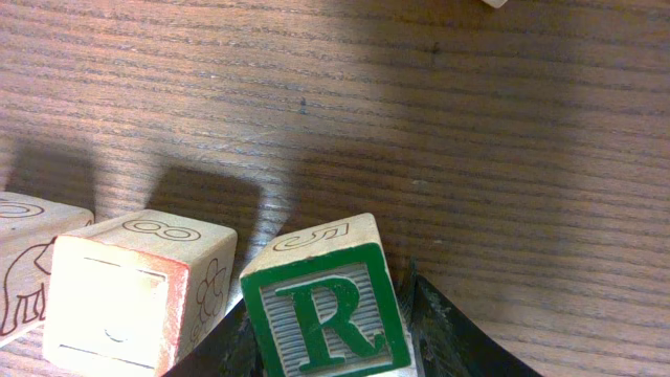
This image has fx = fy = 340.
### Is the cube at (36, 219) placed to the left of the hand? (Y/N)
Y

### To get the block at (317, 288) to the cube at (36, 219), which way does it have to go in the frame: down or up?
up

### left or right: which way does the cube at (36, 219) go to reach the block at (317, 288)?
right

